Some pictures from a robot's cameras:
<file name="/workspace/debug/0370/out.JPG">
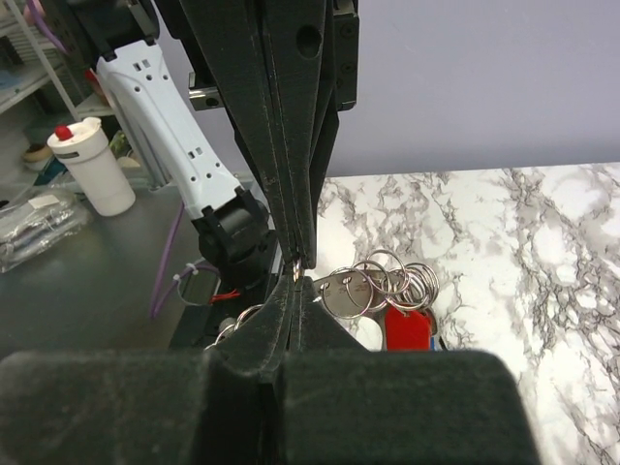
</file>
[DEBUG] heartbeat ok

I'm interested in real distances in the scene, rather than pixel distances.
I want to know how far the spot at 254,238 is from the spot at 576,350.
39.2 cm
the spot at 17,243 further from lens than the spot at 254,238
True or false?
True
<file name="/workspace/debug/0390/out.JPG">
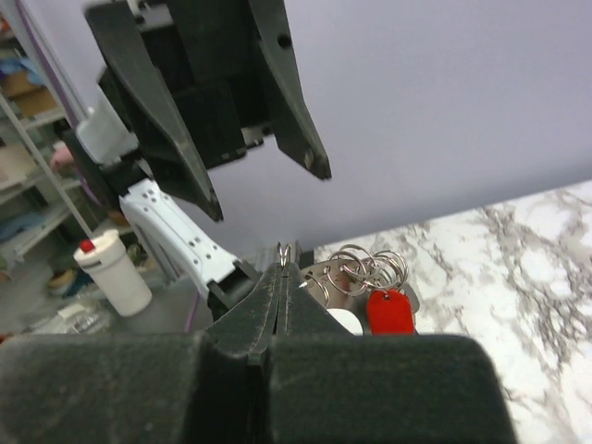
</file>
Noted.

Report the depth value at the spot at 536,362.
41.7 cm
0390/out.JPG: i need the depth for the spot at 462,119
66.7 cm
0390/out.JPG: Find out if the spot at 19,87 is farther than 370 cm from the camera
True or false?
False
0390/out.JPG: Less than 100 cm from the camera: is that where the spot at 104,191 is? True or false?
True
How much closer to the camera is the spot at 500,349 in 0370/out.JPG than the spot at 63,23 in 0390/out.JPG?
15.4 cm
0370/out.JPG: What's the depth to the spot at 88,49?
37.8 cm
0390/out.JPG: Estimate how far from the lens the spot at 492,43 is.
60.5 cm
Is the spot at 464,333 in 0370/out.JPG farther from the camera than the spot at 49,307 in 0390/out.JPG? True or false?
False
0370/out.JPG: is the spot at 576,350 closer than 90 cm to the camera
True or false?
True
